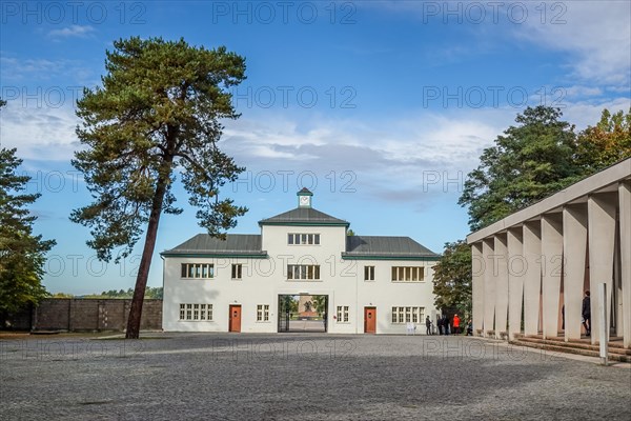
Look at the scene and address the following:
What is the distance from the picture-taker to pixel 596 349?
62.3ft

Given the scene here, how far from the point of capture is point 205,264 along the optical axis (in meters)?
56.1

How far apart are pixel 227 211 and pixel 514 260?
1261 cm

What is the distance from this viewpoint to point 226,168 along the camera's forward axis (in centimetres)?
3297

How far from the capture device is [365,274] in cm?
5672

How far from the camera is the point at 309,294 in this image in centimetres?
5591

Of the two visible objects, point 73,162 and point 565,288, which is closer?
point 565,288

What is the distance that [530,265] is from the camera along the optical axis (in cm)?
2661

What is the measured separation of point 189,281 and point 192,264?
1346 millimetres

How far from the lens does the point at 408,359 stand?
1914 cm

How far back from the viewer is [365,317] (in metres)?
55.8

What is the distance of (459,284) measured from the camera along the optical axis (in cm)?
5188

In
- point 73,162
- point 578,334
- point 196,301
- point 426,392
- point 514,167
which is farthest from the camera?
point 196,301

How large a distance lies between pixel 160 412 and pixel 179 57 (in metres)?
23.9

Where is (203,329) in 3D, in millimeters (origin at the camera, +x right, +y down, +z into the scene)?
(-8583, 9147, 55031)

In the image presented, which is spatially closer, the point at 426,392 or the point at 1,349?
the point at 426,392

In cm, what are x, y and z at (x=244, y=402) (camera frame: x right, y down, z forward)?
(-97, 263, 986)

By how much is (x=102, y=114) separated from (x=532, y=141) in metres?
26.8

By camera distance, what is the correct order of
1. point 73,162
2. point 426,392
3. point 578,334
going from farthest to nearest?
point 73,162 → point 578,334 → point 426,392

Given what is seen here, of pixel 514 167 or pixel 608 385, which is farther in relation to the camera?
pixel 514 167

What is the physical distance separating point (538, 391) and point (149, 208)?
76.1ft

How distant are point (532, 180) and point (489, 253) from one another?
1134cm

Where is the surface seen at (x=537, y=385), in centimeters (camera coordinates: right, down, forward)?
(377, 297, 1216)
